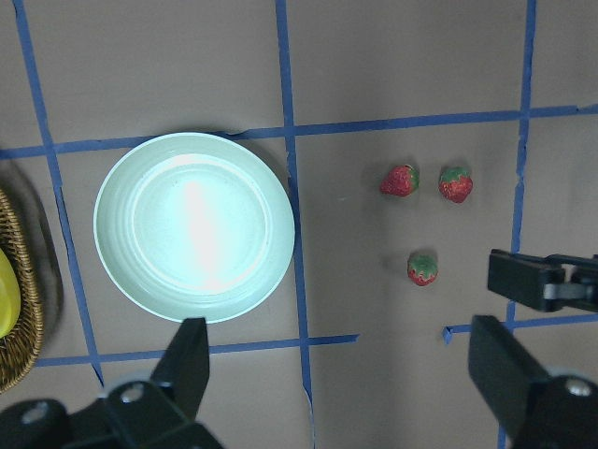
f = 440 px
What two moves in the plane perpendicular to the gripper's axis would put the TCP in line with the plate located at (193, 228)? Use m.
0.134 to the left and 0.027 down
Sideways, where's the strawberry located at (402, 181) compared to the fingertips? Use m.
0.075 to the right
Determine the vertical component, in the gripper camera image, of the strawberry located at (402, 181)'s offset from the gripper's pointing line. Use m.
0.022 up
